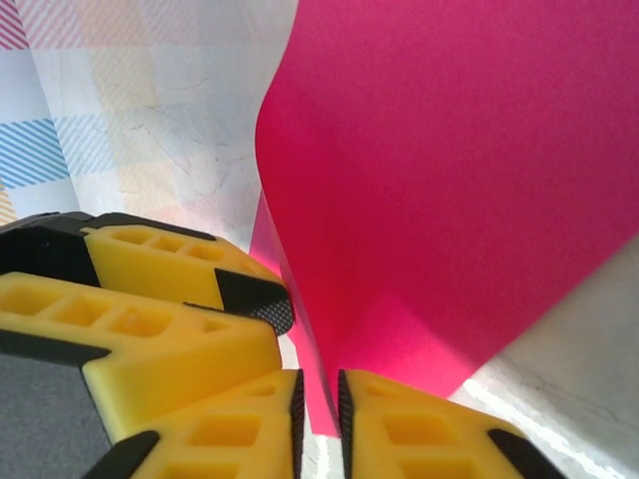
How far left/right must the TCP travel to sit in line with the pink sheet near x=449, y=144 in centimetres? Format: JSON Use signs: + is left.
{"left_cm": -2.7}

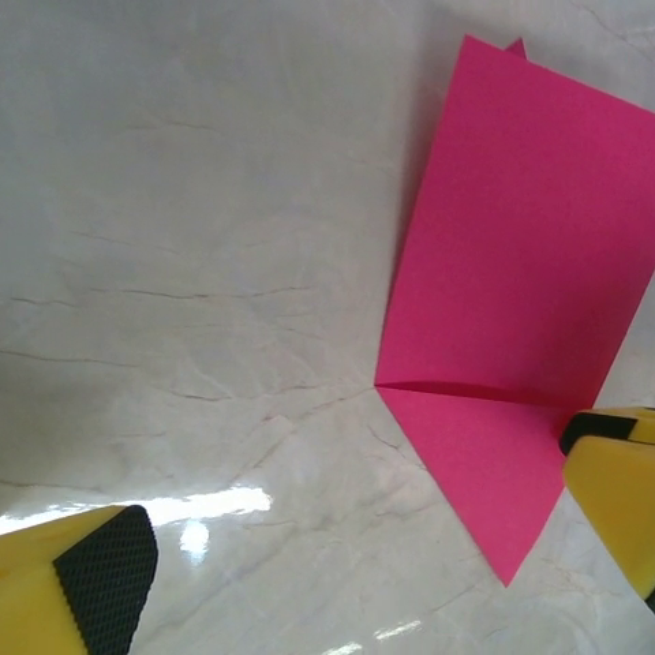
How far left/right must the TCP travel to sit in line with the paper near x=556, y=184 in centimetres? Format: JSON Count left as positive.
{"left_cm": -4.6}

